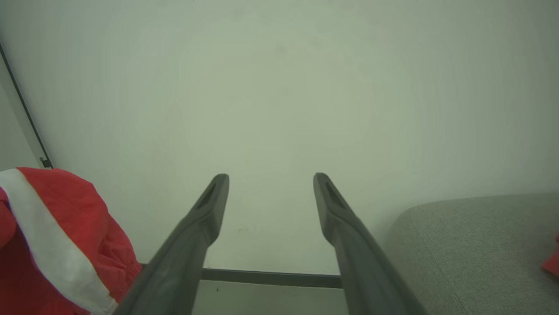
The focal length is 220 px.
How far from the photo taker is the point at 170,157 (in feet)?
1.948

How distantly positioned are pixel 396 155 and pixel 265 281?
1.777 feet

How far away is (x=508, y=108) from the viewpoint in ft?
1.275

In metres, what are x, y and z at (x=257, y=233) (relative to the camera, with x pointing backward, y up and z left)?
(-0.636, -0.182, 0.066)

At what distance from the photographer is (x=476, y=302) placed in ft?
0.769

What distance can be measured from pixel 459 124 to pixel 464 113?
0.022 meters

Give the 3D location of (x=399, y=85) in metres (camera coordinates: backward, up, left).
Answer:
(-0.418, 0.168, -0.234)

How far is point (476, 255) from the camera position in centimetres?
28.0

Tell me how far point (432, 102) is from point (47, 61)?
954mm

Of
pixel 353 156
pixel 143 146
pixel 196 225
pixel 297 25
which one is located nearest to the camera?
pixel 196 225

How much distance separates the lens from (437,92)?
1.336 feet

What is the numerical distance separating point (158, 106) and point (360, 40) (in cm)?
48.7

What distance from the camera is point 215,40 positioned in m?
0.453

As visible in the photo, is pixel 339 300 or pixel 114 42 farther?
pixel 339 300

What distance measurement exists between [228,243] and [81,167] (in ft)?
1.758

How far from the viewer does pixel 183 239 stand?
7.5 cm

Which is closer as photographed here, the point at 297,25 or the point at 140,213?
the point at 297,25

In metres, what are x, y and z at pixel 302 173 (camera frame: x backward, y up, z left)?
(-0.533, -0.002, -0.055)

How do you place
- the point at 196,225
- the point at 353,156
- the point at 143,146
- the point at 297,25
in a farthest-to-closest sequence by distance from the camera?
1. the point at 143,146
2. the point at 353,156
3. the point at 297,25
4. the point at 196,225

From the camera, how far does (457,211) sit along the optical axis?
1.220 feet

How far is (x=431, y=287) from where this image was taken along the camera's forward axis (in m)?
0.292

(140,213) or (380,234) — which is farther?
(140,213)

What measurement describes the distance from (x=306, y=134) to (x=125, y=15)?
486mm
